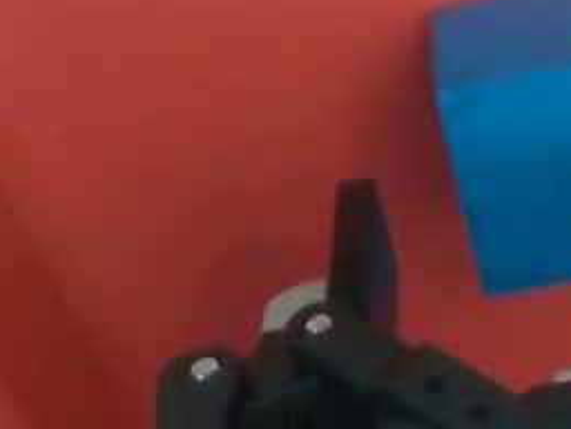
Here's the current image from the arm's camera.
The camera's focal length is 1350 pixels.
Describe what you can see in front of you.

I see a plain red surface filling most of the view, with a blue block partly cut off by the right edge near the top. Part of my black gripper, with shiny metal screws, is visible along the bottom.

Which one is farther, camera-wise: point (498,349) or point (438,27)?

point (498,349)

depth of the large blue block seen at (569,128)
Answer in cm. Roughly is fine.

26 cm

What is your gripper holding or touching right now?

My gripper doesn't appear to be holding or touching anything.

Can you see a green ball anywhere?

No, there's no green ball in view.

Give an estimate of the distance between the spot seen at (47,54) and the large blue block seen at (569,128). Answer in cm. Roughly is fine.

13 cm

